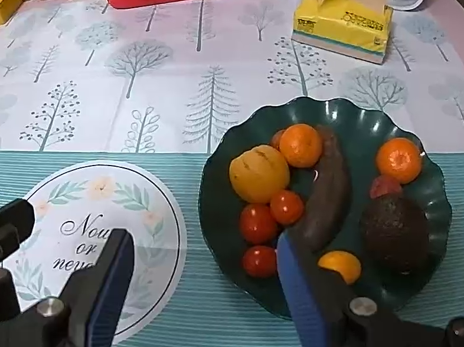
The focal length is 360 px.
Q: Suppose the dark avocado and the yellow fruit at (258, 172) switched positions. On which side of the dark avocado would the yellow fruit at (258, 172) then be, right or left?
A: right
Q: Were the photo printed and hung upside down on a wall, which of the yellow fruit at (258, 172) or the dark avocado would be seen nearer the ceiling?
A: the dark avocado
Q: Hit the dark avocado sideways toward the nearest side edge of the frame. Which way is that, right or left?
A: right
Q: Would shoving the long brown fruit at (326, 204) leftward bring it closer to the middle of the picture?
A: yes
